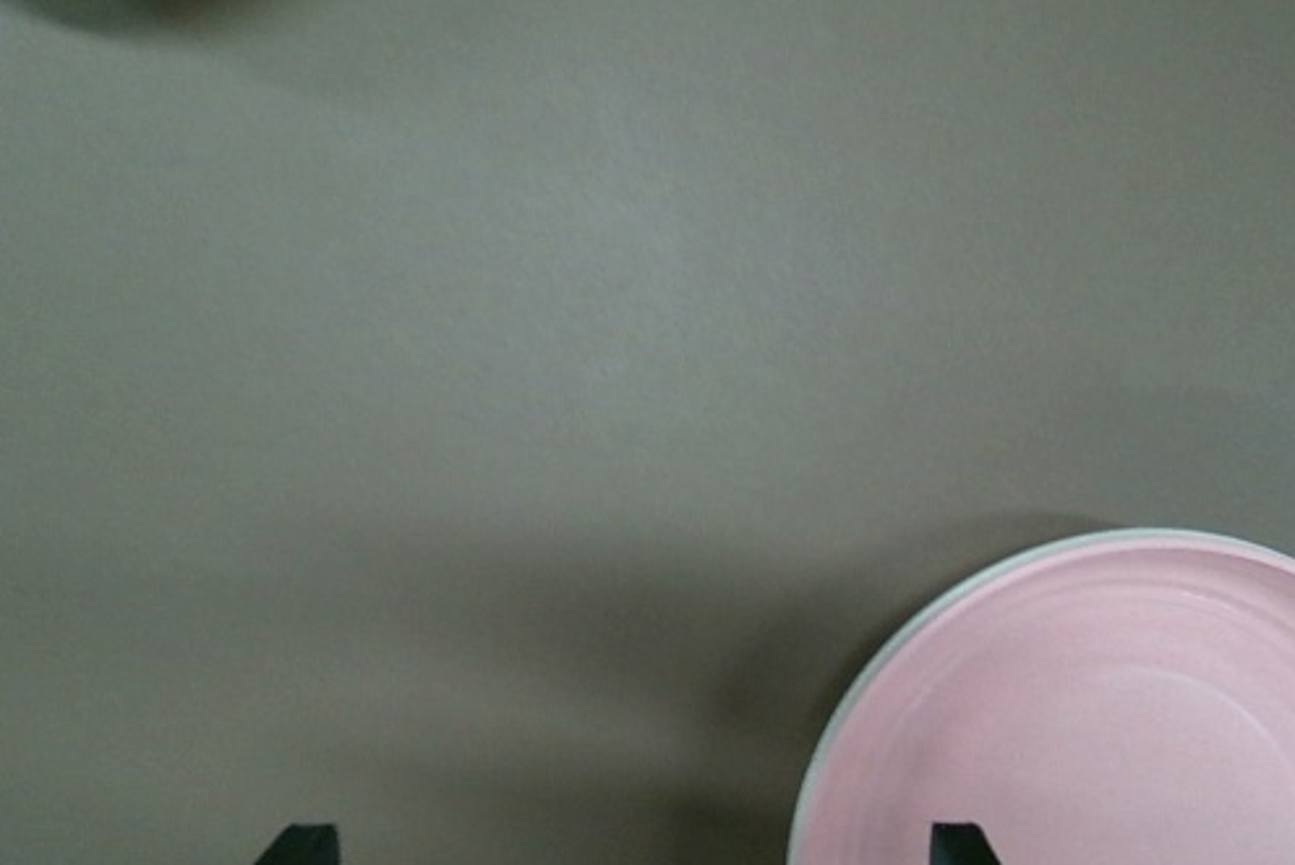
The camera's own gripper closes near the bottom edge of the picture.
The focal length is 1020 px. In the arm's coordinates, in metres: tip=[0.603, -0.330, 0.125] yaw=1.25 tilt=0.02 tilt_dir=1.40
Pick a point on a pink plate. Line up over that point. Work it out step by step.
Pink plate: at (1217, 767)
Where the gripper would land: (655, 640)
Gap right in the image ≈ 0.163 m
Gap up in the image ≈ -0.040 m
Image right, in the arm's axes = (cos(yaw), sin(yaw)) = (cos(1.25), sin(1.25)) = (0.315, 0.949)
Image up, in the arm's axes = (-sin(yaw), cos(yaw)) = (-0.949, 0.315)
Move = gap right * image right + gap up * image up = 0.163 * (0.315, 0.949) + (-0.040) * (-0.949, 0.315) = (0.089, 0.142) m
Goal = tip + move = (0.603, -0.330) + (0.089, 0.142) = (0.692, -0.188) m
Distance to move = sqrt(0.089^2 + 0.142^2) = 0.168 m
Lined up already (within 0.02 m)? 0.168 >= 0.02, so no
